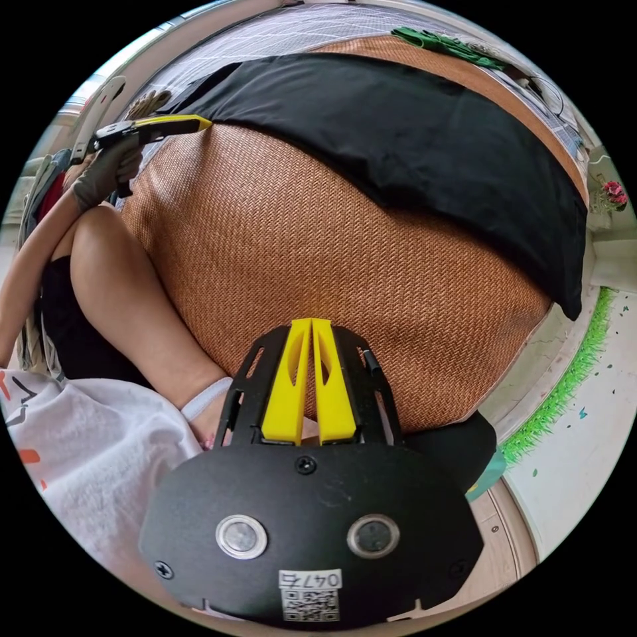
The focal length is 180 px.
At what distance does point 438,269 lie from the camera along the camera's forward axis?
0.171m

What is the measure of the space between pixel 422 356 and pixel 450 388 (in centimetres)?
6.2

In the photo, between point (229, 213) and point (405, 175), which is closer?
point (405, 175)

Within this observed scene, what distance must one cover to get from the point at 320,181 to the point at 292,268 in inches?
4.40

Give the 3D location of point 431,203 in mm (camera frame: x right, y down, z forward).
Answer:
(114, -125, 145)

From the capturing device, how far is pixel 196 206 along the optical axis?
208 mm

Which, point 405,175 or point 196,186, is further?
point 196,186

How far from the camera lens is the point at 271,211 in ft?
0.631

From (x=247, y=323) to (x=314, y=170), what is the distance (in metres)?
0.207

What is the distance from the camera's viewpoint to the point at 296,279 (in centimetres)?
20.2

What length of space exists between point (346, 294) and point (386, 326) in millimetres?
55

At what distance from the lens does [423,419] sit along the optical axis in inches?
7.80

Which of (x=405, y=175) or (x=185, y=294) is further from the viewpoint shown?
(x=185, y=294)

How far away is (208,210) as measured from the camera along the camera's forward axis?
0.205 metres

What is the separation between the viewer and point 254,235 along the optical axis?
19.9 centimetres

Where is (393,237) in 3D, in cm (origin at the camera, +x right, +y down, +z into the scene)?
(7.7, -9.4, 17.5)

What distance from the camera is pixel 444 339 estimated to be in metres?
0.179

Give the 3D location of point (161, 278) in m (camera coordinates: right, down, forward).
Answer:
(-0.275, -0.082, 0.244)

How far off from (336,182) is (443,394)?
28.4cm

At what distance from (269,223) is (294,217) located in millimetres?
31

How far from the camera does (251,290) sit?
8.39 inches
